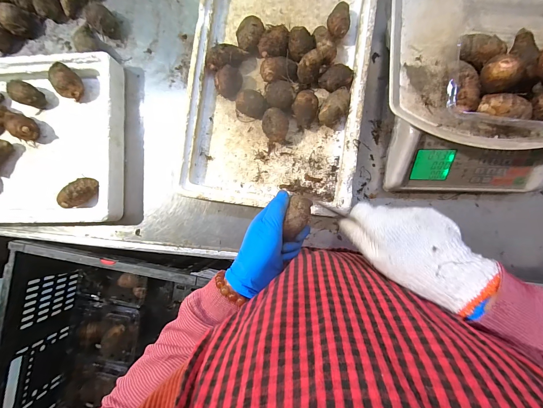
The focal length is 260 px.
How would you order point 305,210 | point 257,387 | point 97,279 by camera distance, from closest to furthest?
point 257,387 → point 305,210 → point 97,279

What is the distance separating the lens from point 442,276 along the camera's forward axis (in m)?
0.230

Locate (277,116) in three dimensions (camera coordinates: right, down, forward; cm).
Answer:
(0.9, -14.4, 42.8)

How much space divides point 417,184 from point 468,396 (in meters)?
0.349

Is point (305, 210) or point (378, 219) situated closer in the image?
point (378, 219)

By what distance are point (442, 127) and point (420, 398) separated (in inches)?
13.15

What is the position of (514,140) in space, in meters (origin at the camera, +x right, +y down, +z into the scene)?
(0.324, -0.085, 0.347)

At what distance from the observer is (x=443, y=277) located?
229 mm

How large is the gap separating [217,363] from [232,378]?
22mm

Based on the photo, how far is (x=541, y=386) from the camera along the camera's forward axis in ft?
0.504

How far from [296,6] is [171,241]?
1.605 feet

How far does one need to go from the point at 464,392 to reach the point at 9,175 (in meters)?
0.732

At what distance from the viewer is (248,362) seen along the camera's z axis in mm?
173

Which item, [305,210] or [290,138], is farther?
[290,138]

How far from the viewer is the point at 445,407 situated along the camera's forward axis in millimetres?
138

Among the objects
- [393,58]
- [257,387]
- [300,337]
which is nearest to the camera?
[257,387]

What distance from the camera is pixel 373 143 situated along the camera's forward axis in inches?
18.75

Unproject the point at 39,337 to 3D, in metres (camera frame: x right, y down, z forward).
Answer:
(-0.515, 0.297, 0.579)

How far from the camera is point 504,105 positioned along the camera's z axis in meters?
0.315

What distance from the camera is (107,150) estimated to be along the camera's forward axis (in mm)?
455

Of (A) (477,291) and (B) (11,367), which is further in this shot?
(B) (11,367)

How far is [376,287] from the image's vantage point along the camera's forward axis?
0.236 meters

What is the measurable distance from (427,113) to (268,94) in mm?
239
